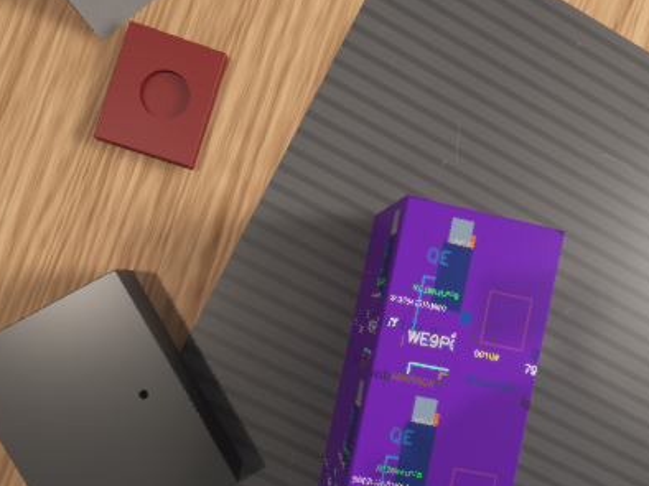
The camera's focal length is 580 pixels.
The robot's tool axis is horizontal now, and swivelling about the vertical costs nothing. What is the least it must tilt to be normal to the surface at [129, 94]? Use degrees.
90
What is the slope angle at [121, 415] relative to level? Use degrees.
0
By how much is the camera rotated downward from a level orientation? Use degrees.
84
